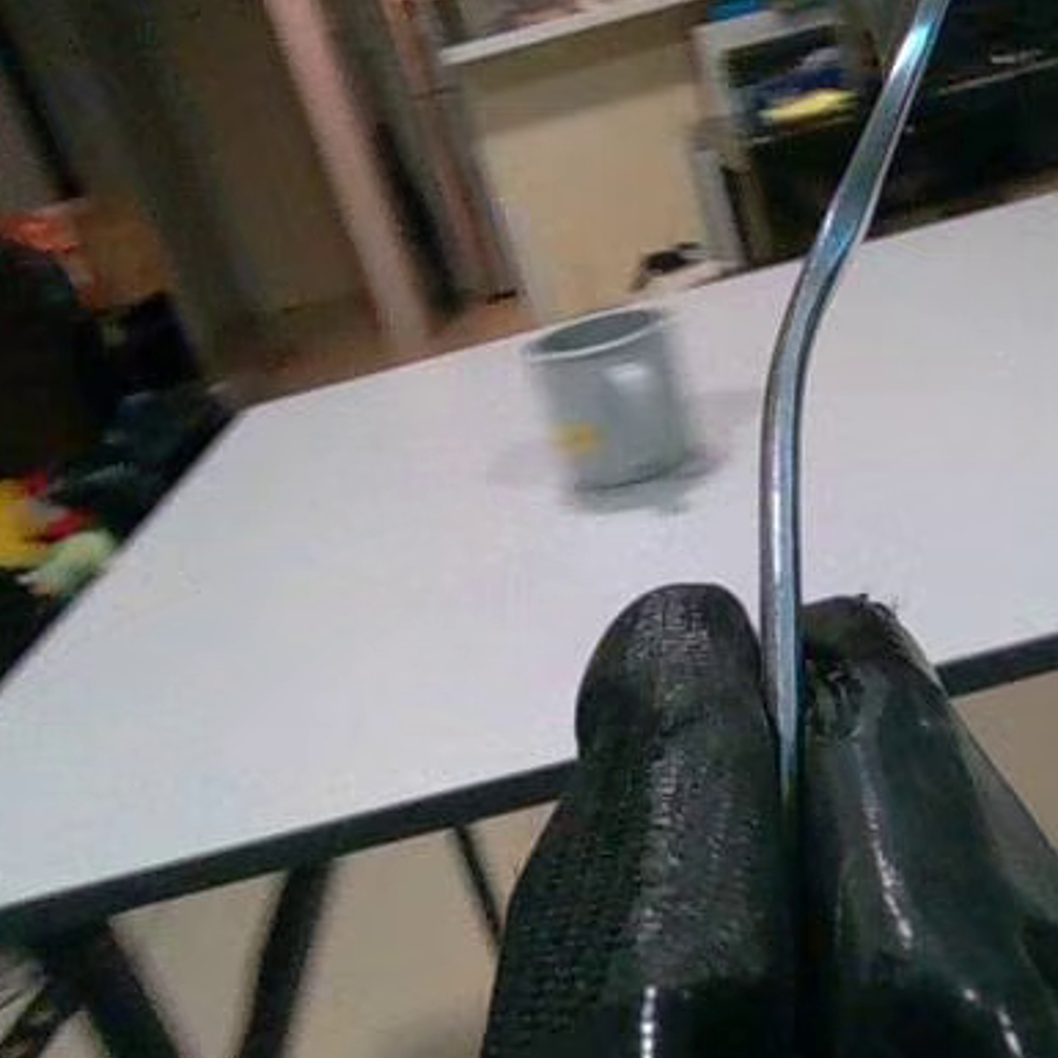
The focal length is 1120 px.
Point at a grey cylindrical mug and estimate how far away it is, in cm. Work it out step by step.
Position in the image: (603, 369)
Edges: (548, 414), (676, 382)
Apparent size = √((676 - 548)² + (414 - 382)²) = 132 px
Physical size ≈ 6.6 cm
Depth = focal length × physical size / apparent size = 1120 × 6.6 / 132 = 56.0 cm
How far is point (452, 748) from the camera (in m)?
0.39
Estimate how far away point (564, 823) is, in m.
0.07
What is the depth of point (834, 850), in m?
0.07
